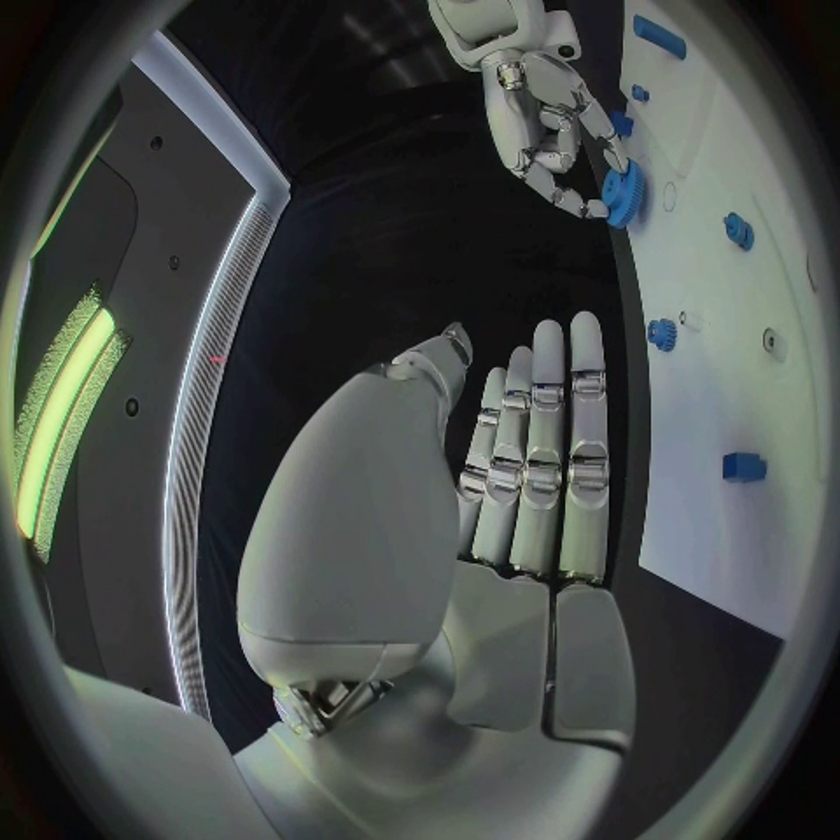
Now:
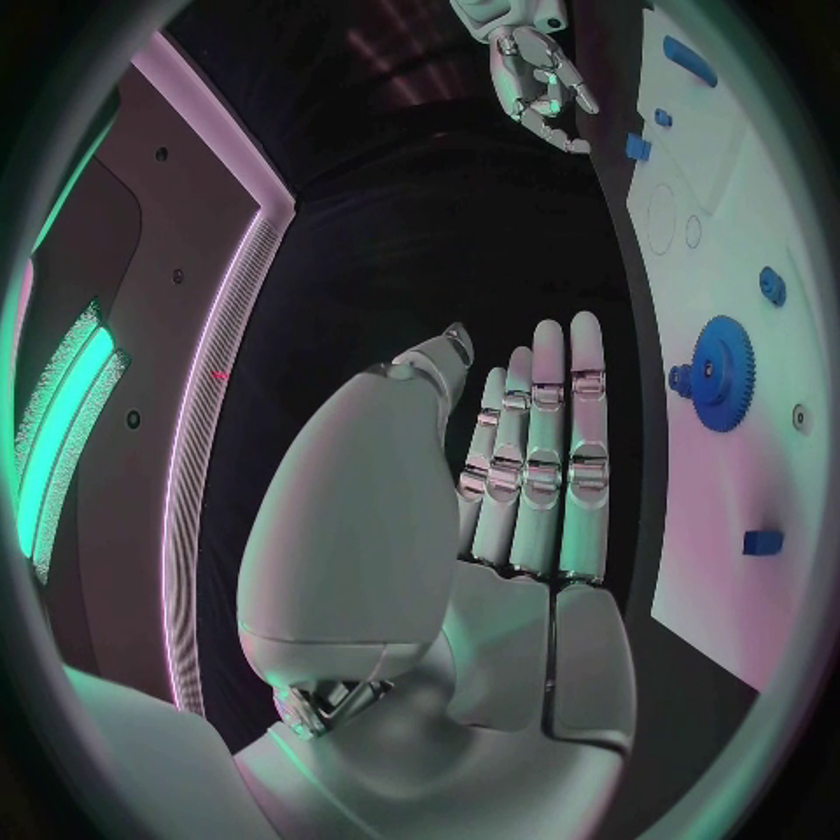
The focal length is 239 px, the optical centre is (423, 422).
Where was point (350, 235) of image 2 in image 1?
[346, 217]
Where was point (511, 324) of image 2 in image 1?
[504, 302]
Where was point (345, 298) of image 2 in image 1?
[341, 279]
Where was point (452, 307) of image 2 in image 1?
[446, 288]
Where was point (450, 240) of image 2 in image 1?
[444, 221]
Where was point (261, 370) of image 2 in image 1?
[258, 352]
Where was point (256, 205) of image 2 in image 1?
[251, 190]
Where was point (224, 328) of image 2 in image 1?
[221, 312]
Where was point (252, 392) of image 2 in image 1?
[249, 375]
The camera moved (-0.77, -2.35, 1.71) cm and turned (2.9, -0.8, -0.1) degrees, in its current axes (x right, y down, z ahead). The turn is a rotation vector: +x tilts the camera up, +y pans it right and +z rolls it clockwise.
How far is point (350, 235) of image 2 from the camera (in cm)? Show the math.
Same point in image 1: (346, 217)
Lens distortion: too large to triangulate
Depth by eye ≈ 100.6 cm
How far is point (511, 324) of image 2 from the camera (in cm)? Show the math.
Same point in image 1: (504, 302)
Lens distortion: too large to triangulate
Depth by eye ≈ 64.6 cm
